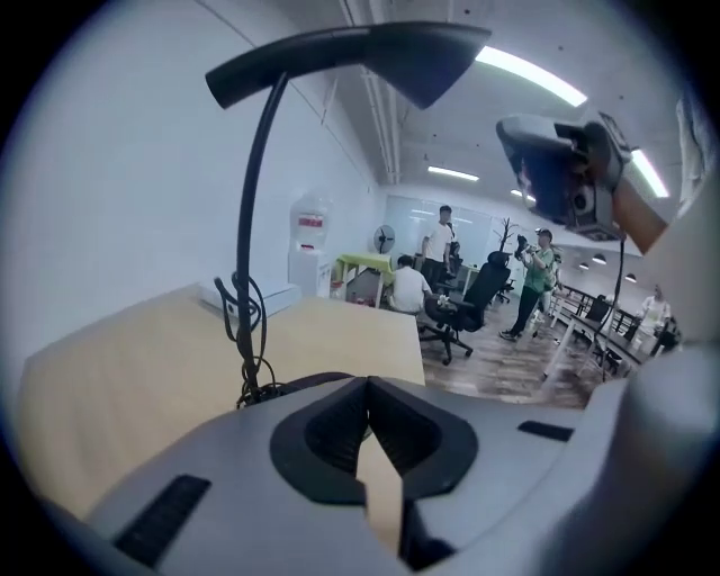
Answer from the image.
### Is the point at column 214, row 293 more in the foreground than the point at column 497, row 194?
Yep.

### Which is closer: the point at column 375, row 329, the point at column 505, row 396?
The point at column 375, row 329.

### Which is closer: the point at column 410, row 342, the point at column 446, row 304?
The point at column 410, row 342.

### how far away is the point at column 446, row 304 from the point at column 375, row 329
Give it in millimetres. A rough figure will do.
1306 mm.

